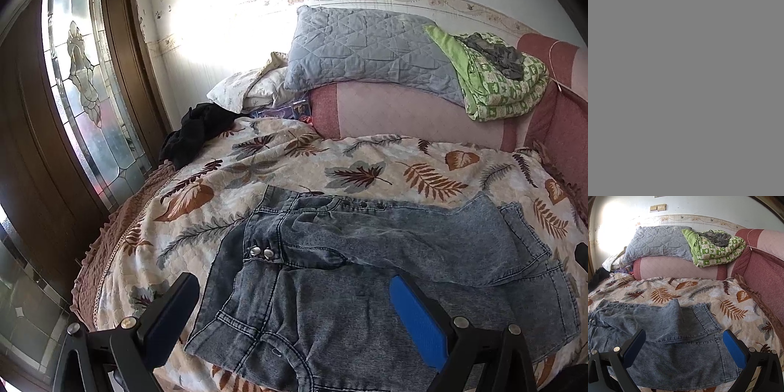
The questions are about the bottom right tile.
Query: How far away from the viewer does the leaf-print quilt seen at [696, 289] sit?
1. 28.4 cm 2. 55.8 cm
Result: 2
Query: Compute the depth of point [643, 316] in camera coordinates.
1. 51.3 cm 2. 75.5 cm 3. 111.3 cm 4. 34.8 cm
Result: 4
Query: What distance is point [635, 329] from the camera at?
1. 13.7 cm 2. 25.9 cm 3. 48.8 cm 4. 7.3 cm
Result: 2
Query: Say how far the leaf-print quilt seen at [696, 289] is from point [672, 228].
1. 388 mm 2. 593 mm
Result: 2
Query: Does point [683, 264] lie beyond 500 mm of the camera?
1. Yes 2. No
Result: 1
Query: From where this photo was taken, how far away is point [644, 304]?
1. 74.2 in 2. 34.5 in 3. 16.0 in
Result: 3
